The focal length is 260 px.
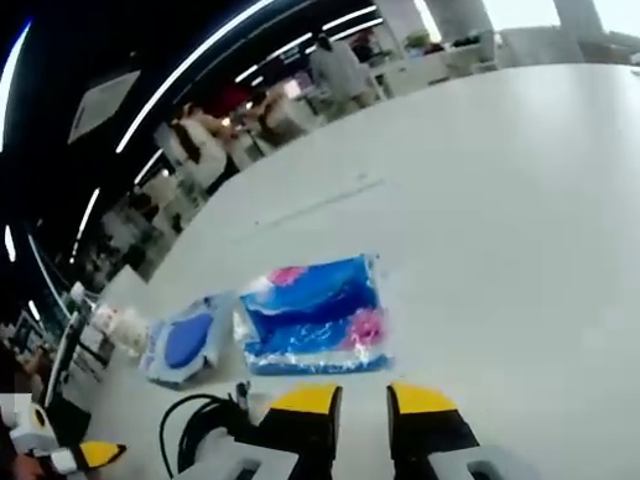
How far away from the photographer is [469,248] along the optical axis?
7.05 inches

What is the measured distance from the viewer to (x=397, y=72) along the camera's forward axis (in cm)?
230.3

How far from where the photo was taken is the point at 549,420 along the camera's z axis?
0.067 meters

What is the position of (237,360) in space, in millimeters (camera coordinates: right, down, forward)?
(-83, 113, 225)

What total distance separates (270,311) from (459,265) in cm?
15.5

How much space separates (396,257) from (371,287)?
0.057m

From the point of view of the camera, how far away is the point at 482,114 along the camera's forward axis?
0.356m

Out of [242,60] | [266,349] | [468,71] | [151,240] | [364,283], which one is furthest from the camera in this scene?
[151,240]

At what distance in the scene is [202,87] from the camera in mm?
3249

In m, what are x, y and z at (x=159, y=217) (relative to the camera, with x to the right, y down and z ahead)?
(-2.529, -0.399, 3.543)

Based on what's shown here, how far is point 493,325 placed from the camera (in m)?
0.126

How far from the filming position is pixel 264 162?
3.040 feet

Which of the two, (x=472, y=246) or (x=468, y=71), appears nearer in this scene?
(x=472, y=246)

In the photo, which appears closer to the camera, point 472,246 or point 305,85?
point 472,246

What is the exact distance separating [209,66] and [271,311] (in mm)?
4419

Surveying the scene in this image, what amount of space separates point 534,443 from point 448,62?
11.309ft

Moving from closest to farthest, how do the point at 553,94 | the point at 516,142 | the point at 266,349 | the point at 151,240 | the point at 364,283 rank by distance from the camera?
1. the point at 364,283
2. the point at 266,349
3. the point at 516,142
4. the point at 553,94
5. the point at 151,240

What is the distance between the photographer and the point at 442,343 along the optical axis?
0.454 ft

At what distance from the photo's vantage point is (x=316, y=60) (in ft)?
6.973

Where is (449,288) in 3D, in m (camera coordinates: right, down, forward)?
(0.090, 0.033, 0.164)

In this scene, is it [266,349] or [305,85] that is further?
[305,85]

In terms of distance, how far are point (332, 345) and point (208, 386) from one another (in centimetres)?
14.8

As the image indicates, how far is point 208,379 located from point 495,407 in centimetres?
25.2
